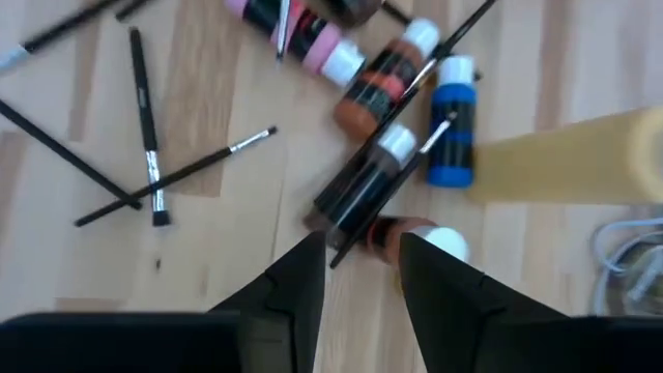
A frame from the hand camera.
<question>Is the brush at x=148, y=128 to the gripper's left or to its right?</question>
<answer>Left, judging by the image.</answer>
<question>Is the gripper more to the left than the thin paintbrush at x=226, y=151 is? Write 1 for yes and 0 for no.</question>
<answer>0</answer>
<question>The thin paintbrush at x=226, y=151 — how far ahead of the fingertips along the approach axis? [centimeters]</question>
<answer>Approximately 13.4 centimeters.</answer>
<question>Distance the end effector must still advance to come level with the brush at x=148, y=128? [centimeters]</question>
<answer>Estimated 12.8 centimeters.</answer>
